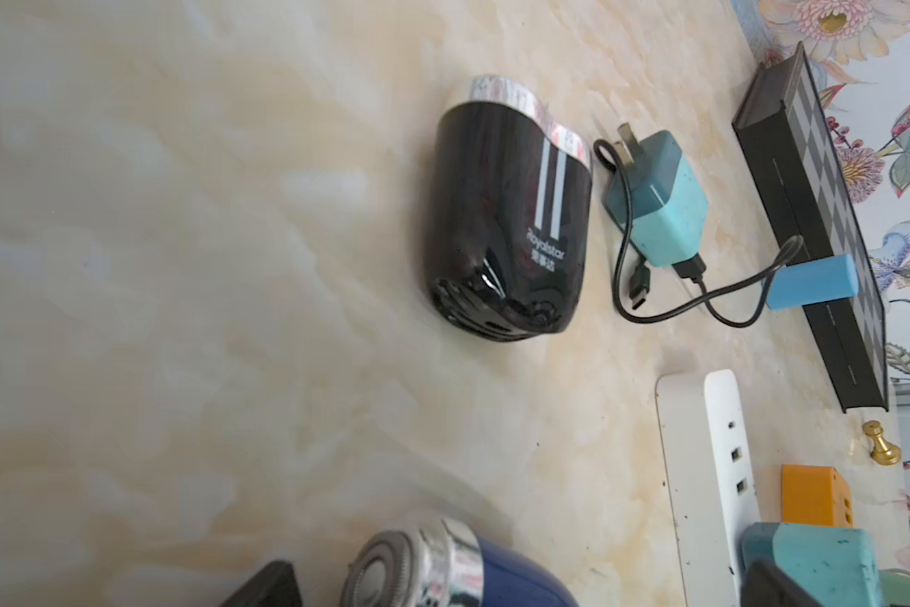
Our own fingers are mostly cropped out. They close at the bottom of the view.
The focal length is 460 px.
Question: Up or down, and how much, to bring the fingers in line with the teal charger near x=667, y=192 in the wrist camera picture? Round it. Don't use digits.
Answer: up five centimetres

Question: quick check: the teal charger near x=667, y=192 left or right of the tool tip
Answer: right

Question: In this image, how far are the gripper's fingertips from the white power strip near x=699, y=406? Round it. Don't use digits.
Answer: fourteen centimetres

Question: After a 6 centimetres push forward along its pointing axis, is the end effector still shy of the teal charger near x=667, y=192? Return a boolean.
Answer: true

